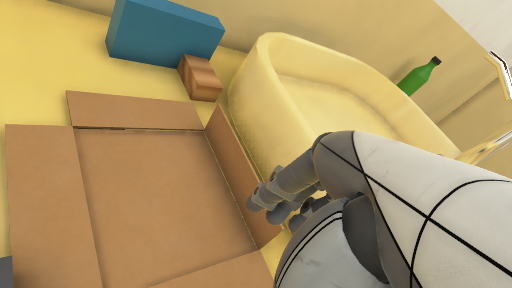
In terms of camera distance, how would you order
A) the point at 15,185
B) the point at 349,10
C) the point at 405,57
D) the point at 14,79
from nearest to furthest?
1. the point at 15,185
2. the point at 14,79
3. the point at 349,10
4. the point at 405,57

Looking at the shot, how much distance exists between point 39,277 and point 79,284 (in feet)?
0.099

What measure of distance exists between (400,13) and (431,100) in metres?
0.952

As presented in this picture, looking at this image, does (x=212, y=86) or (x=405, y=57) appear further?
(x=405, y=57)

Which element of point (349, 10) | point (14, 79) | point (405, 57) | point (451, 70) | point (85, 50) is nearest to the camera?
point (14, 79)

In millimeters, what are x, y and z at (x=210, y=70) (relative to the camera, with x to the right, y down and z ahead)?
(-83, -133, 535)

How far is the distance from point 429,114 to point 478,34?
0.686 m

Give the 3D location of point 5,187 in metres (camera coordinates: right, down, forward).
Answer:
(-0.232, 0.040, 0.274)

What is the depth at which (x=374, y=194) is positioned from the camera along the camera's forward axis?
0.081 meters

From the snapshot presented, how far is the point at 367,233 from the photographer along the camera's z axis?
78 mm

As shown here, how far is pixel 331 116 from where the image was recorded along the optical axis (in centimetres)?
73.4

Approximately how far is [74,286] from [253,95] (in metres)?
0.344

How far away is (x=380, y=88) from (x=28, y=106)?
85.7 cm

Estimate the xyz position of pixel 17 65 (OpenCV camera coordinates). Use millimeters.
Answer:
(-296, -97, 366)

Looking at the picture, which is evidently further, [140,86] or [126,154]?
[140,86]

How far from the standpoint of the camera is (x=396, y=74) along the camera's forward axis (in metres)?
1.218

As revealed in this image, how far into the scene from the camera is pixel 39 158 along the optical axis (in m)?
0.299

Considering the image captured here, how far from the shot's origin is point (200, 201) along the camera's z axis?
378mm

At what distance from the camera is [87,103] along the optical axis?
14.78 inches

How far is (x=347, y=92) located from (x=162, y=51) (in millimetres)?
603

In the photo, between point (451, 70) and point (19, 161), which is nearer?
point (19, 161)

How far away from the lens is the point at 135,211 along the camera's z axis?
1.059 feet

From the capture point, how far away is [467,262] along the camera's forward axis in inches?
2.06
